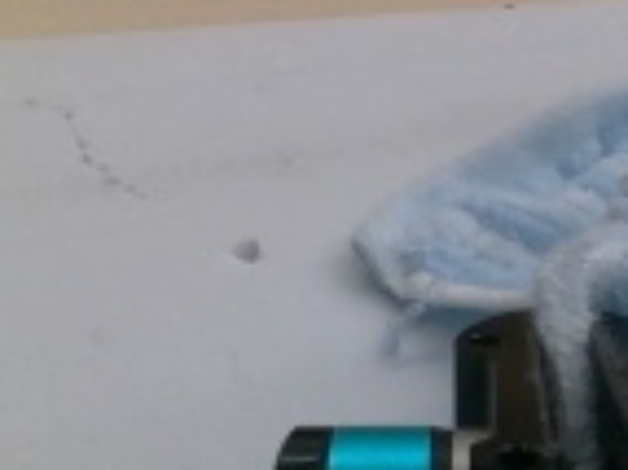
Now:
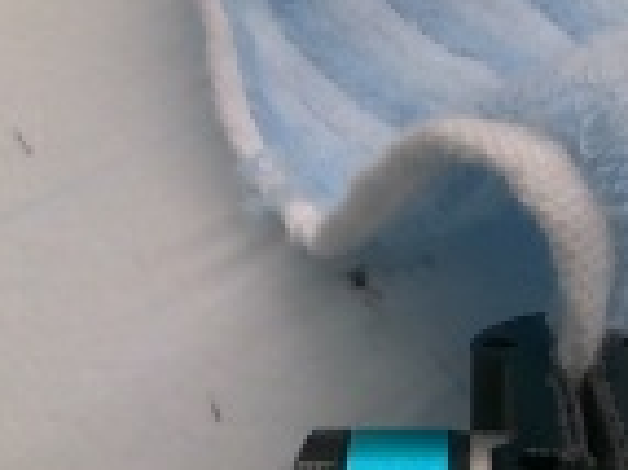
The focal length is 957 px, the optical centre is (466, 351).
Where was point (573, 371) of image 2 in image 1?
on the gripper
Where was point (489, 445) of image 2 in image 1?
on the gripper
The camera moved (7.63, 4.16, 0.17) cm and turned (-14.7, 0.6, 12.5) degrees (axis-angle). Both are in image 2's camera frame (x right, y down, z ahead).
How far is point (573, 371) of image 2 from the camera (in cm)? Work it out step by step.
Match in image 1: it moves with the camera, so can't triangulate
Estimated depth ≈ 9.3 cm
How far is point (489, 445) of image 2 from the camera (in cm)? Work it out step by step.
Match in image 1: it moves with the camera, so can't triangulate
Estimated depth ≈ 8.1 cm
